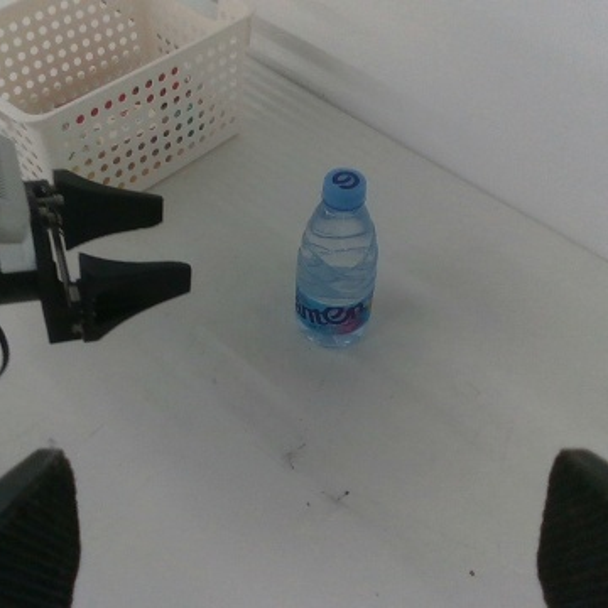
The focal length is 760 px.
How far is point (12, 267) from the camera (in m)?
0.43
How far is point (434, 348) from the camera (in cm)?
67.7
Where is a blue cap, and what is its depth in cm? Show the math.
Position in the image: (343, 183)
Edge pixels: (323, 189), (365, 189)
Size in the image = 365 - 323 = 42 px
Real size ≈ 3.0 cm
Distance from the camera = focal length * real size / size in the image = 760 * 3.0 / 42 = 54.3 cm
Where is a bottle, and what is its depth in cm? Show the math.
Position in the image: (340, 250)
Edge pixels: (298, 255), (375, 260)
Size in the image = sqrt((375 - 298)^2 + (260 - 255)^2) = 77 px
Real size ≈ 6.0 cm
Distance from the camera = focal length * real size / size in the image = 760 * 6.0 / 77 = 59.2 cm
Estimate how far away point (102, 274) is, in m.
0.45
